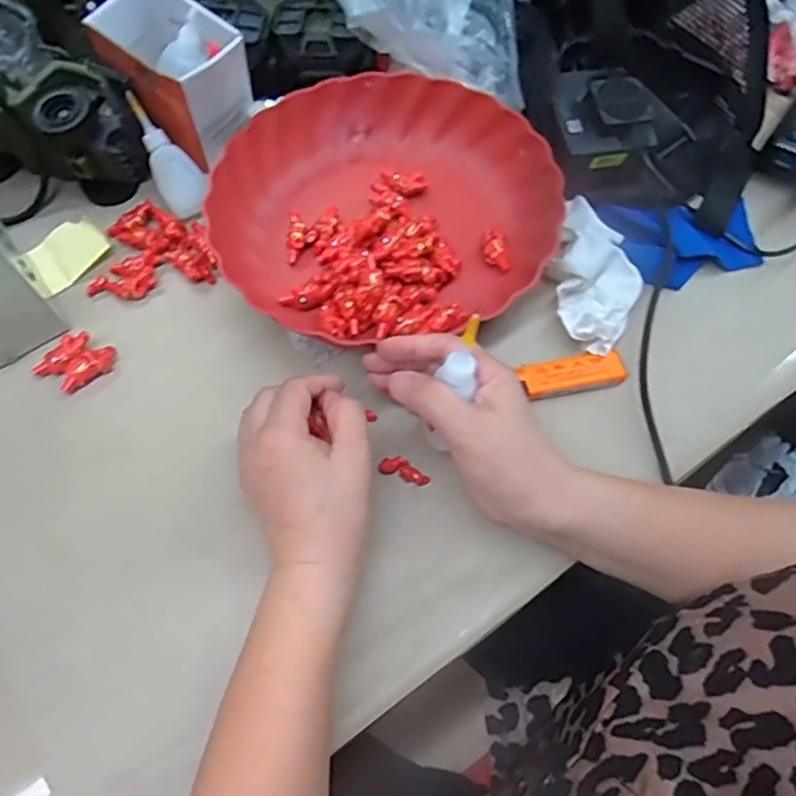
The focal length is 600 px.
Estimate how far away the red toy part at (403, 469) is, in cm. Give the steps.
Edge pixels: (379, 462), (430, 480)
Physical size ≈ 3.4 cm
Size in the image = √((430 - 379)² + (480 - 462)²) = 54 px
Depth = focal length × physical size / size in the image = 600 × 3.4 / 54 = 37.8 cm
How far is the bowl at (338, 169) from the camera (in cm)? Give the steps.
Edge pixels: (204, 209), (565, 209)
Physical size ≈ 27.0 cm
Size in the image = 565 - 204 = 361 px
Depth = focal length × physical size / size in the image = 600 × 27.0 / 361 = 44.9 cm
